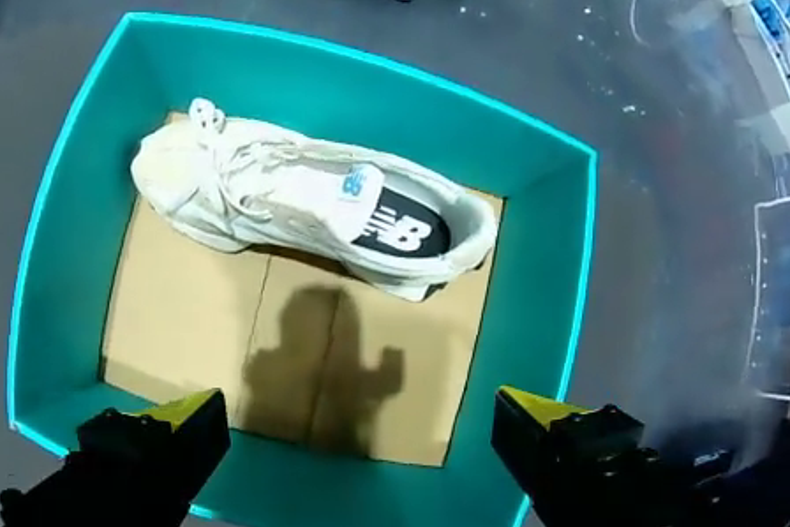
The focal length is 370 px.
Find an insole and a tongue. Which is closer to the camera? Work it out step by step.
Insole: pixel (406, 230), depth ≈ 30.0 cm
Tongue: pixel (342, 200), depth ≈ 23.2 cm
Comparison: 23.2 < 30.0
Closer to the camera: tongue
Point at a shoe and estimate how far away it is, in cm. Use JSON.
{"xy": [237, 182], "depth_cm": 23.4}
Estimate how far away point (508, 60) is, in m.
0.395
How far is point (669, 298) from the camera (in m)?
0.412
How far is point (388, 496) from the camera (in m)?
0.250
